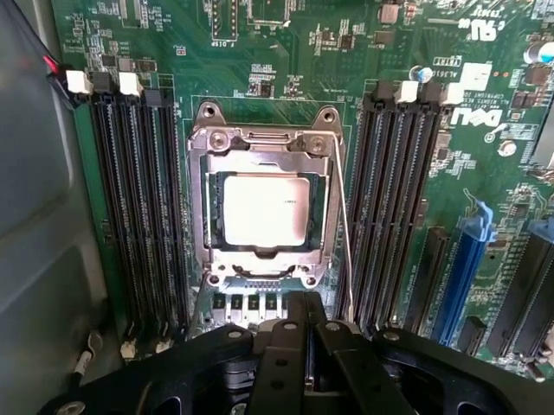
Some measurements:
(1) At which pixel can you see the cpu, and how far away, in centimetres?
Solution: (264, 210), 17.3 centimetres
